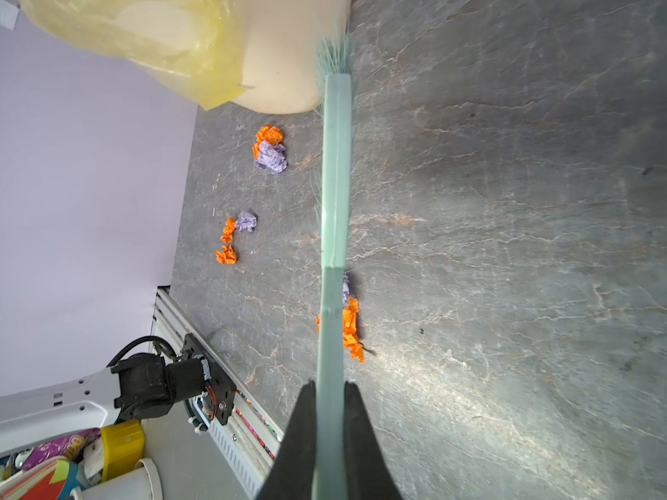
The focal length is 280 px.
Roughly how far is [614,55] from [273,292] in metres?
0.40

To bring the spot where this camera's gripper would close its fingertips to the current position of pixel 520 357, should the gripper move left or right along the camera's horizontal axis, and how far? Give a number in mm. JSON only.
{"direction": "right", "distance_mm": 144}

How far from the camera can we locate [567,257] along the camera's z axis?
0.20 metres

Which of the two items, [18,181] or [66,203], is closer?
[18,181]

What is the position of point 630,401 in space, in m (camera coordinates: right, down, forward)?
(0.183, 0.088, 0.181)

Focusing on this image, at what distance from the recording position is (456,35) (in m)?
0.26

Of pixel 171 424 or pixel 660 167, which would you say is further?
pixel 171 424

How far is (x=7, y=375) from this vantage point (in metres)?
0.57

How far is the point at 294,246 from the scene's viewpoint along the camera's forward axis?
0.39 m

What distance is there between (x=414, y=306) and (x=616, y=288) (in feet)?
0.46

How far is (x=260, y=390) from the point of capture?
428 millimetres

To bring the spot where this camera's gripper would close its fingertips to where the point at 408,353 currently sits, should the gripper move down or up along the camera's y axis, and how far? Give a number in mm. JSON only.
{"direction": "down", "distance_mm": 45}

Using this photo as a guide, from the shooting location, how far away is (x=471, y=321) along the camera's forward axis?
0.24m

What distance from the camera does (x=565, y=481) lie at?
19.9 centimetres

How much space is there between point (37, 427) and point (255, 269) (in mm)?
316

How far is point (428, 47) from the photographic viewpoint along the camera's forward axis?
27.3 centimetres

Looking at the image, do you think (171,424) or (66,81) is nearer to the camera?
(66,81)

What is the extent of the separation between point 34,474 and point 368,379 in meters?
0.90

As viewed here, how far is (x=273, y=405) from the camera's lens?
0.41 metres

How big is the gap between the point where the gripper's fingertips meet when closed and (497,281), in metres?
0.19

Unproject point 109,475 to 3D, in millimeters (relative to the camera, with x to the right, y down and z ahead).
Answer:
(-536, 504, 674)

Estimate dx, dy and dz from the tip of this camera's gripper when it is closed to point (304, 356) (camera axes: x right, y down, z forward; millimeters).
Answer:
(-35, 81, 273)

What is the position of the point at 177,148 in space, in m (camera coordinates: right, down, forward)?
(-0.387, -0.235, 0.680)

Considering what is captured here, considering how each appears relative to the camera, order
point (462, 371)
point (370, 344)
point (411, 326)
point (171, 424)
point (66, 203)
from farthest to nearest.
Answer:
point (171, 424) → point (66, 203) → point (370, 344) → point (411, 326) → point (462, 371)

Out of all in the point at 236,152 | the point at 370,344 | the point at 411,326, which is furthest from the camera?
the point at 236,152

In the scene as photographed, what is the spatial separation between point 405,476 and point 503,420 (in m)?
0.11

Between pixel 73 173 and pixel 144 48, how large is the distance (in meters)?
0.50
